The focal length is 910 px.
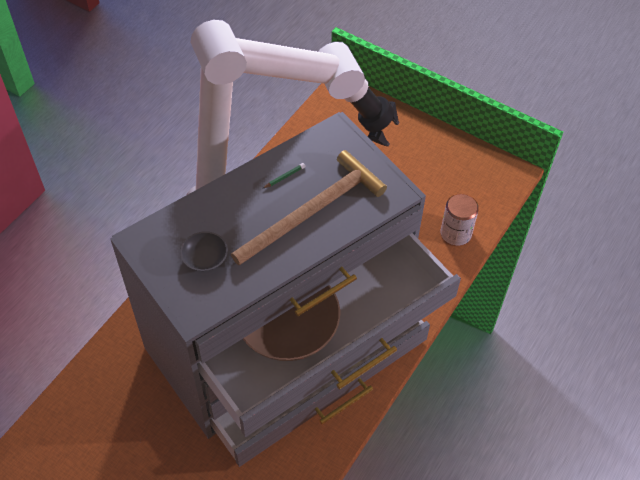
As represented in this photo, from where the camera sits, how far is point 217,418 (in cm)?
185.5

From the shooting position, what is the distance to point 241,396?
1619 millimetres

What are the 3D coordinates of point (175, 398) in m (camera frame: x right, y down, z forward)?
(-0.302, 0.331, 1.894)

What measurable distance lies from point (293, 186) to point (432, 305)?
1.121 feet

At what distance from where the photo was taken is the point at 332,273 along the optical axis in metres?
1.63

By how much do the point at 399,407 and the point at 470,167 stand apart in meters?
0.90

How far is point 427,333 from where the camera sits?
6.366ft

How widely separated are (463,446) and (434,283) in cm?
113.2

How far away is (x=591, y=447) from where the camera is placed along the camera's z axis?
2735 millimetres

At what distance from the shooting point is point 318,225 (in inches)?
64.41

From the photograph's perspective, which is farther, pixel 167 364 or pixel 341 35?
pixel 341 35

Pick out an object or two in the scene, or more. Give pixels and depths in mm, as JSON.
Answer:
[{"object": "bowl", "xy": [204, 251], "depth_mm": 1596}, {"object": "can", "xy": [459, 219], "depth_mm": 2032}]

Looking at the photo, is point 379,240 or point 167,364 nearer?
point 379,240

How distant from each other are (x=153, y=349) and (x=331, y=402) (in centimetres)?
38.1

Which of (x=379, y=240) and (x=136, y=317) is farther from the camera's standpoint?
(x=136, y=317)

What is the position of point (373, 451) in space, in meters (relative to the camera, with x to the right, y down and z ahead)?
(0.160, 0.634, 2.719)

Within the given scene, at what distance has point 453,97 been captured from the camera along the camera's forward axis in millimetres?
2253

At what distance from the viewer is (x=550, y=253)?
313.1 cm
